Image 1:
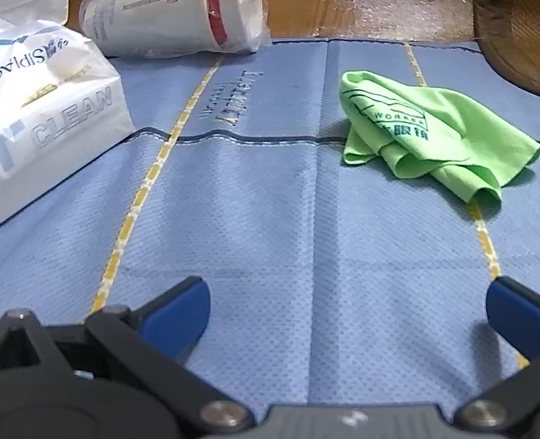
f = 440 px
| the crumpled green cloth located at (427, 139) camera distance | 0.201 m |
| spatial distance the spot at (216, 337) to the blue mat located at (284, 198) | 0.076 m |
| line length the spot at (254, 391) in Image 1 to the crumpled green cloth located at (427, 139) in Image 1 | 0.141 m |
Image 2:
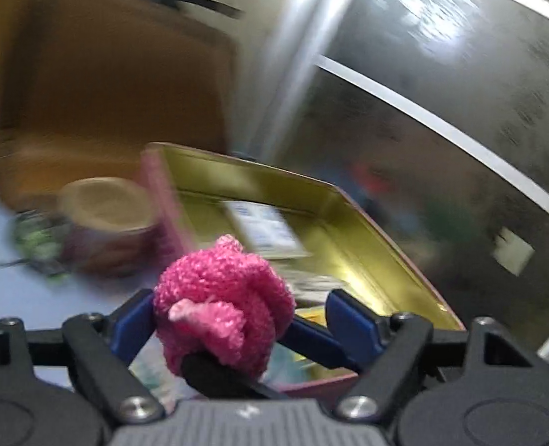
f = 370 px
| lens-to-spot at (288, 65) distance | 0.670 m |
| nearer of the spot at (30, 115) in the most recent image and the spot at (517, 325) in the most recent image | The spot at (30, 115) in the most recent image |
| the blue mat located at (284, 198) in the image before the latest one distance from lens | 0.199 m |
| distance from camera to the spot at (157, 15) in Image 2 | 0.437 m |
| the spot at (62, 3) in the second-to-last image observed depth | 0.210 m |
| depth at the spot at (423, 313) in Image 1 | 0.148 m |
